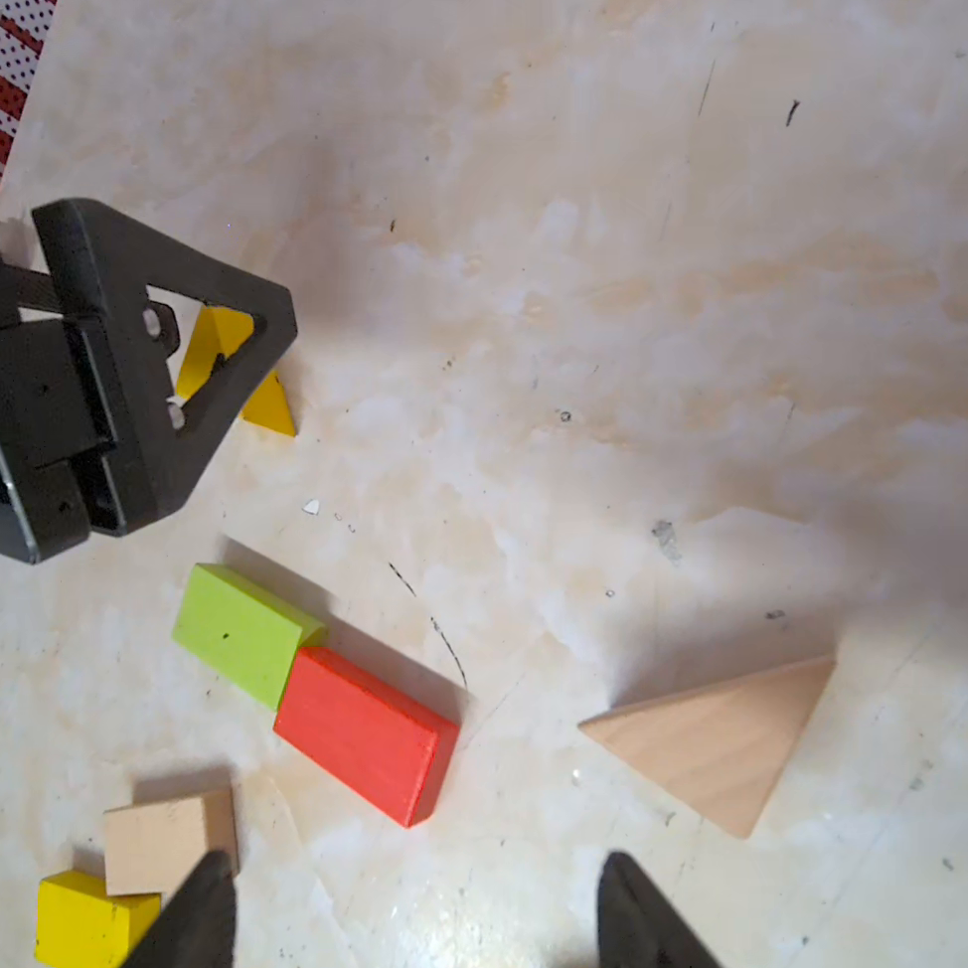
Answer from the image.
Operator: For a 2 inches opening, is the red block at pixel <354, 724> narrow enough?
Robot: Yes.
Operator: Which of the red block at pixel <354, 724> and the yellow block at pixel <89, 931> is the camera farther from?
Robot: The yellow block.
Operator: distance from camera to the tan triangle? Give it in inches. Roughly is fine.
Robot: 6 inches.
